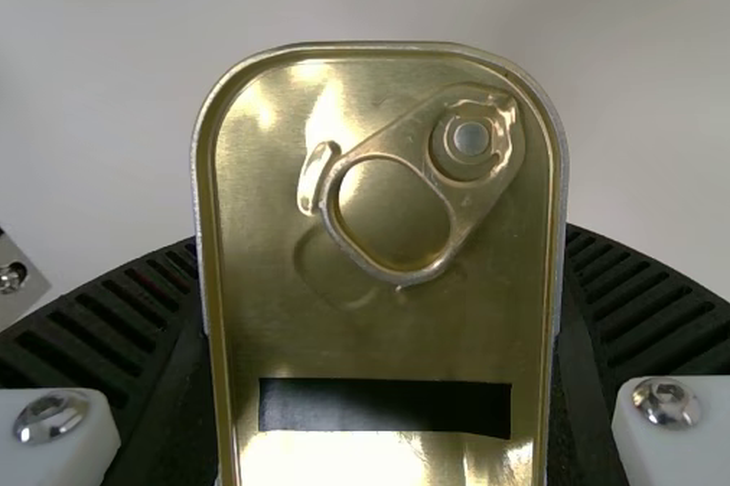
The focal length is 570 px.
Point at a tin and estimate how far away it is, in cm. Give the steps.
Position in the image: (383, 330)
Edge pixels: (204, 294), (560, 294)
Size in the image = 560 - 204 = 356 px
True size ~ 5.3 cm
Distance = focal length * true size / size in the image = 570 * 5.3 / 356 = 8.5 cm
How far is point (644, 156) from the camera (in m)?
0.23
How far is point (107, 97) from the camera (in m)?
0.23
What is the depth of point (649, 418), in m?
0.06
